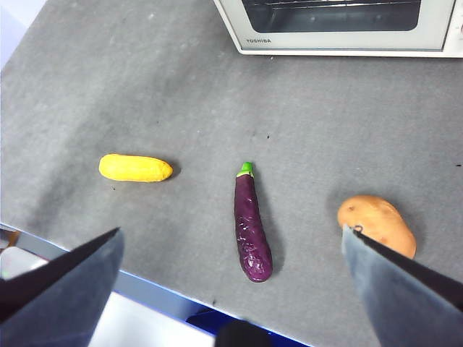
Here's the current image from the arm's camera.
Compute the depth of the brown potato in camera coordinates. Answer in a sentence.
The z-distance from the camera to the brown potato is 0.347 meters.
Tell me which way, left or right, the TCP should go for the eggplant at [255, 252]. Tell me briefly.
The eggplant lies to the gripper's right.
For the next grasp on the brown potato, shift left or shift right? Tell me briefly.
Measured against the claw, the brown potato lies right.
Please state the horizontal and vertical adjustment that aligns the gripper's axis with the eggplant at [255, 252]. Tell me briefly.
It's 0.022 meters to the right and 0.161 meters down.
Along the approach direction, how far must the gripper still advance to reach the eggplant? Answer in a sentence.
The approach depth from the fingertips to the eggplant is about 0.217 meters.
